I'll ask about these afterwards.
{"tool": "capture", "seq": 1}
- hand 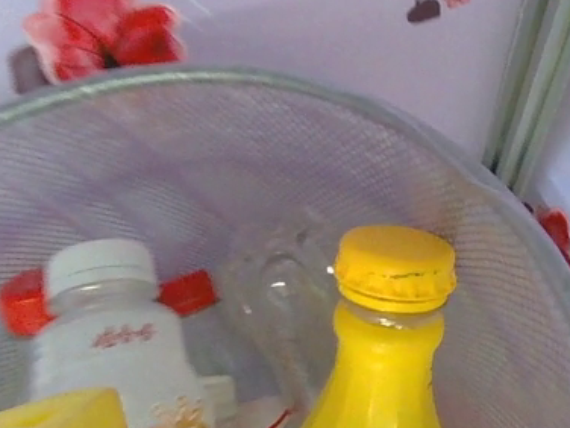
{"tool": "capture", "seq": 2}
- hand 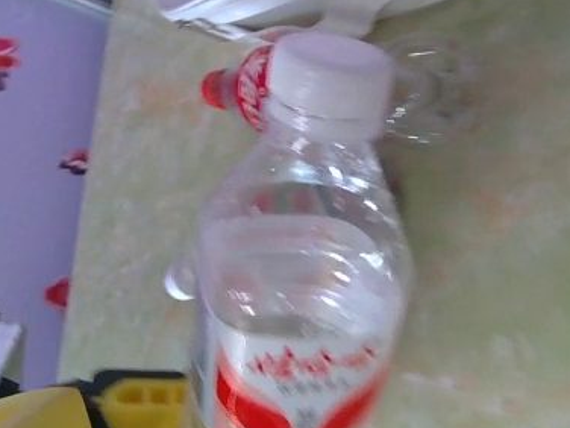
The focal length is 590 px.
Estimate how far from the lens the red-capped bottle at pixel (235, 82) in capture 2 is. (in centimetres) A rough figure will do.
40 centimeters

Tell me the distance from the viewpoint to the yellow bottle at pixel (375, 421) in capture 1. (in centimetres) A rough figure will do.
20 centimeters

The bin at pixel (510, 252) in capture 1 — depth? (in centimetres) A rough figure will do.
18 centimeters

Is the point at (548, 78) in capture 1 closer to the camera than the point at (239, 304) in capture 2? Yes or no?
no

